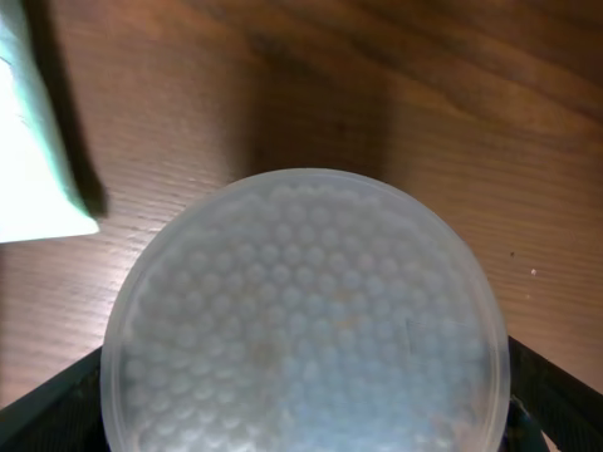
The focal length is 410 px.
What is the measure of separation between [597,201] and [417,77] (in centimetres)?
11.3

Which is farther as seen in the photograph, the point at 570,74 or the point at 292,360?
the point at 570,74

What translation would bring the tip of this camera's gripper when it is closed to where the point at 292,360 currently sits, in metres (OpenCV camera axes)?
(-0.002, -0.005, -0.006)

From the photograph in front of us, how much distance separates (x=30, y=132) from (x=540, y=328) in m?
0.255

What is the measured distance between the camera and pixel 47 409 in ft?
0.216

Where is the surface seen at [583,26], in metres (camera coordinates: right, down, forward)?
(0.129, -0.091, 0.184)

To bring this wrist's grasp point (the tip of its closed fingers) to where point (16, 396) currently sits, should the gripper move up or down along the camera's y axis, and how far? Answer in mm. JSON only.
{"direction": "down", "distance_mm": 49}

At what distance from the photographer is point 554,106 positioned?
7.52 inches

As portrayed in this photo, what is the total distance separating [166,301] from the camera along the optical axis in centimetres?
8.7

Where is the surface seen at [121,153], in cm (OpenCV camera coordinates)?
(-7.9, -3.2, 17.9)

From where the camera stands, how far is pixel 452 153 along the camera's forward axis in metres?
0.192

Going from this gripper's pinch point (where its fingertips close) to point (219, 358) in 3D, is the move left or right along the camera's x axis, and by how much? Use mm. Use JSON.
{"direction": "left", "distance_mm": 18}

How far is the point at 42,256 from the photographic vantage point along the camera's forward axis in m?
0.185

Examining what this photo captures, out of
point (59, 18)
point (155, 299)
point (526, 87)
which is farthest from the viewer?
point (526, 87)

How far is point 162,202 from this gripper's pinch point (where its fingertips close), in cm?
11.9

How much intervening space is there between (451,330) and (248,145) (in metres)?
0.124

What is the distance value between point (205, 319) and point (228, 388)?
0.051ft

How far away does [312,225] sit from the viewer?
9.2 cm

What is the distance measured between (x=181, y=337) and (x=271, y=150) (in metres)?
0.114

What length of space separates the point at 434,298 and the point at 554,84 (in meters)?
0.156

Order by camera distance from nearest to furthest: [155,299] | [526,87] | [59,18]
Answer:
[155,299], [59,18], [526,87]

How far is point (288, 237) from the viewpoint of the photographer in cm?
9.2

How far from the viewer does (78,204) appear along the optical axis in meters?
0.168

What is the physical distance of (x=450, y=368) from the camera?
8.9cm

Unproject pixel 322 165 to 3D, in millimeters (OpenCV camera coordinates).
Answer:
(10, -28, 187)

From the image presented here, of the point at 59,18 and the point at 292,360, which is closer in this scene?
the point at 292,360
